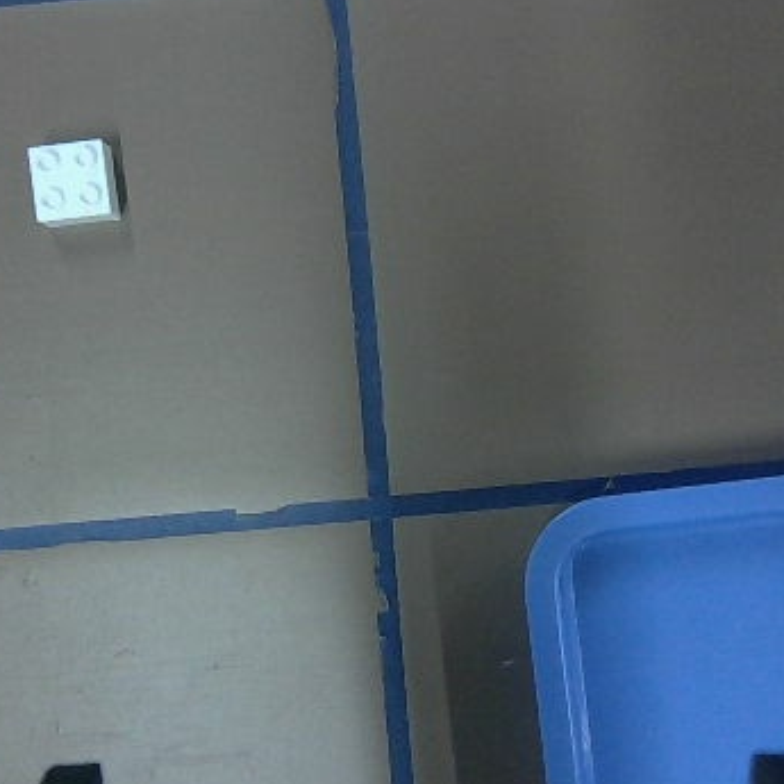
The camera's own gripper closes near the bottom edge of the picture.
Could you tell me how far to the left or right the white block seen at 71,173 is from the fingers? No need to be exact.
127 mm to the left
Looking at this wrist-camera photo, should the end effector go up or down to be pointed right at the white block seen at 71,173?
up
Suppose you drive the end effector forward by 200 mm. Would you still come up short of the white block seen at 71,173? (yes/no)
yes
